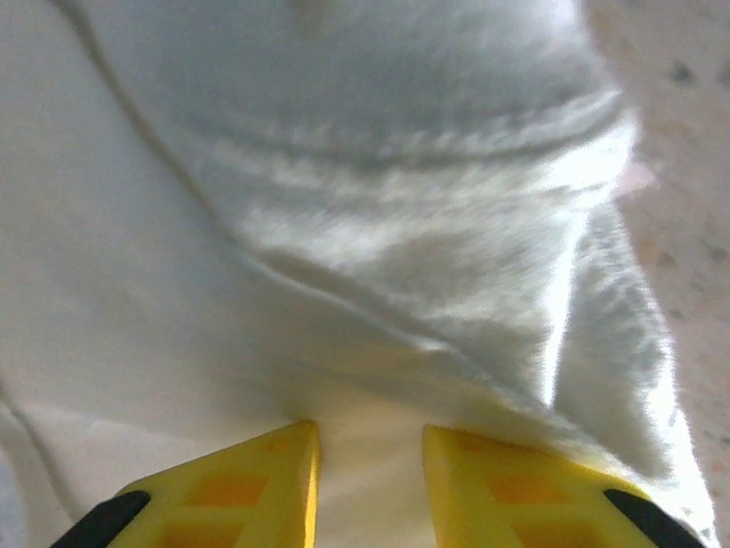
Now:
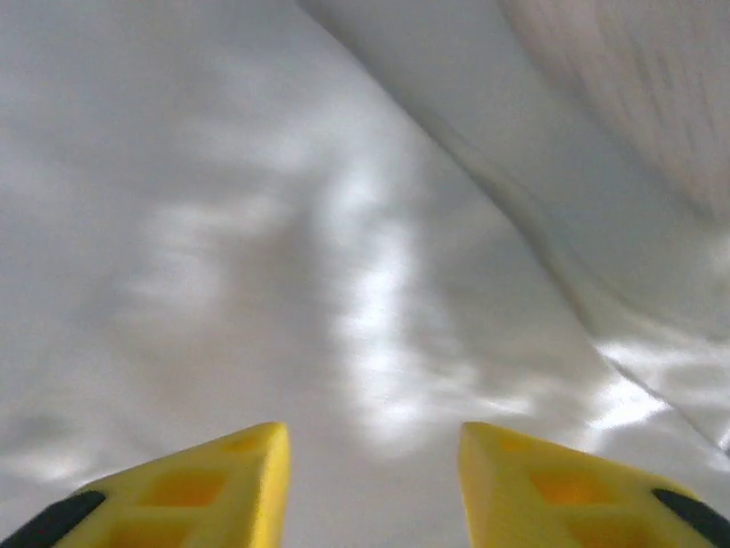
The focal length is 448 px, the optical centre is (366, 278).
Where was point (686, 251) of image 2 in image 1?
out of view
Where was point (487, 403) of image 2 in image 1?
hidden
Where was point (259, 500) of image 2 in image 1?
on the gripper
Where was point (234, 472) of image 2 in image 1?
on the gripper
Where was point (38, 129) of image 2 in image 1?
out of view
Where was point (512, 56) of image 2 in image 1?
out of view
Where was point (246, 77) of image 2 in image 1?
out of view
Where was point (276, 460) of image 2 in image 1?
on the gripper
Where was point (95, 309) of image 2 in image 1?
out of view
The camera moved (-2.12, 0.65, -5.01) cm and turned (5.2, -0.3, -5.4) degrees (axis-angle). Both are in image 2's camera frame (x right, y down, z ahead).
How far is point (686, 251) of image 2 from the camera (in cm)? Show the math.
Match in image 1: out of view, so can't triangulate
Estimated depth: about 11.0 cm
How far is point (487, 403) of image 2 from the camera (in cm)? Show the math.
Match in image 1: hidden, so can't triangulate
Estimated depth: about 13.9 cm
